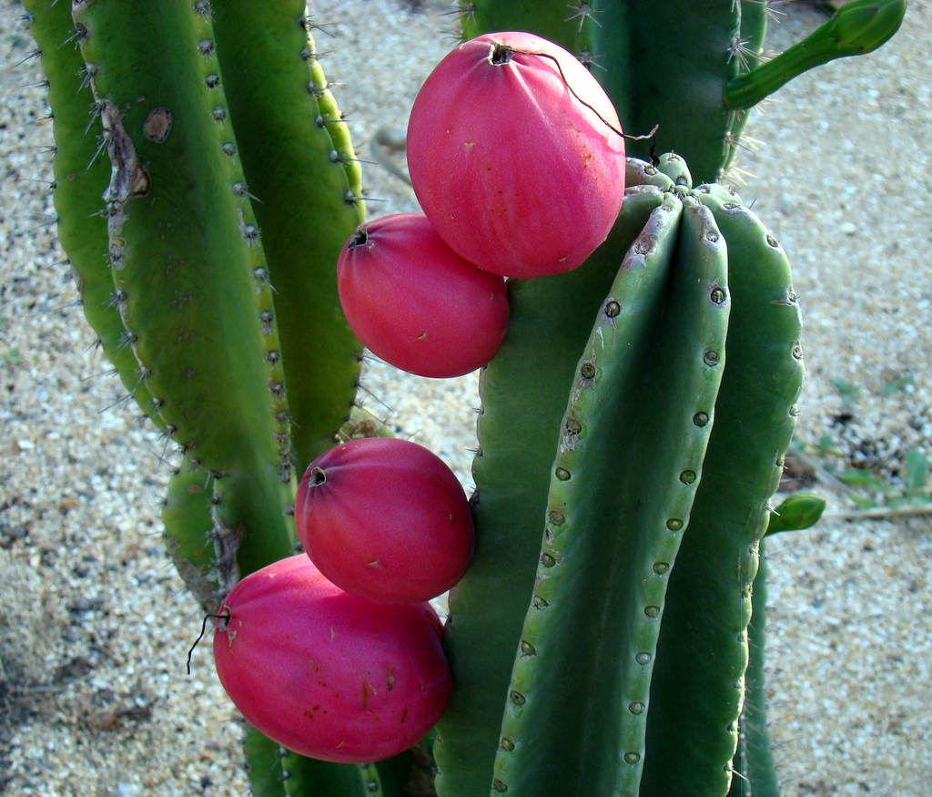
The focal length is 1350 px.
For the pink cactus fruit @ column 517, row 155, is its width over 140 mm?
no
